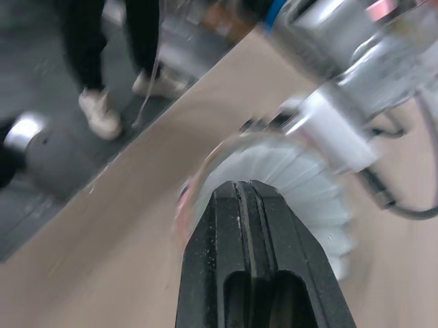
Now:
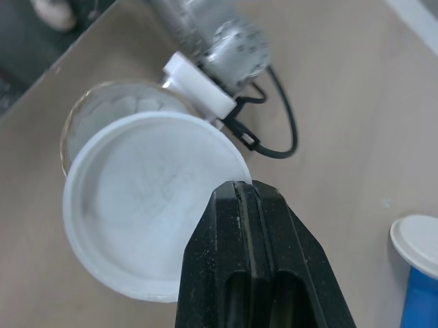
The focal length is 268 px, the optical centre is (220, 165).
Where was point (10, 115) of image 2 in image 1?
[9, 268]
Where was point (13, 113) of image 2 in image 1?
[13, 266]
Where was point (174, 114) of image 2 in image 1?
moved
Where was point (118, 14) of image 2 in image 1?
[139, 145]
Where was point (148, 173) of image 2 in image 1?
out of view
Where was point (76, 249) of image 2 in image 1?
moved
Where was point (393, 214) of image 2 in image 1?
out of view
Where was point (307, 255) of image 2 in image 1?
on the gripper
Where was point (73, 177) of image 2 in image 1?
moved
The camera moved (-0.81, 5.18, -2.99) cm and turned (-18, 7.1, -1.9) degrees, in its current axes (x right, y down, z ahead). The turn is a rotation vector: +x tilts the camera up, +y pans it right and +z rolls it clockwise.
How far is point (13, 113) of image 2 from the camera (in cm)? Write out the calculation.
Same point in image 1: (13, 266)
Lens distortion: small
Without the rotation = (13, 266) rotated by (18, -7.1, 1.9) degrees = (-32, 176)
Parallax in y = 176 - 113 = 63 px
Pixels from centre = 176 - 165 = 11 px
Depth = (focal length · move down - pixels from centre · move ahead) / parallax = (268 · 5.18 - 11 · (-2.99)) / 63 = (1388.24 - (-32.89)) / 63 = 1421.13 / 63 = 22.6 cm
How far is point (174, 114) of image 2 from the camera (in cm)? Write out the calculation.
Same point in image 1: it moved, so can't triangulate
Depth by eye ≈ 9.7 cm
